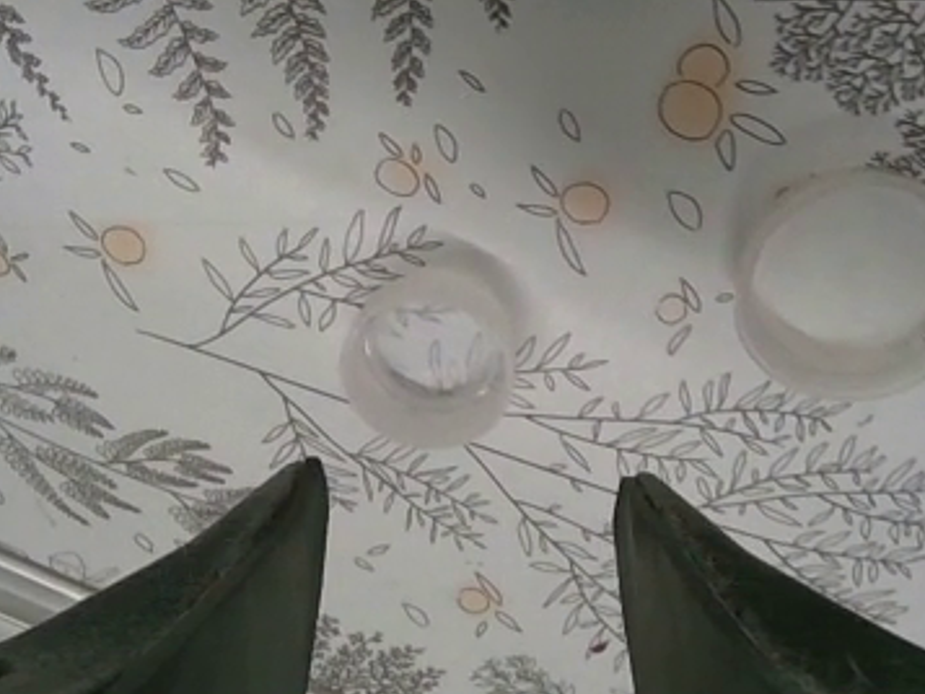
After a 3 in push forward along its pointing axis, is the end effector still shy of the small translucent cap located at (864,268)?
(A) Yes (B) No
B
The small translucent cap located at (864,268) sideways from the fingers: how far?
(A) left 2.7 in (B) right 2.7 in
B
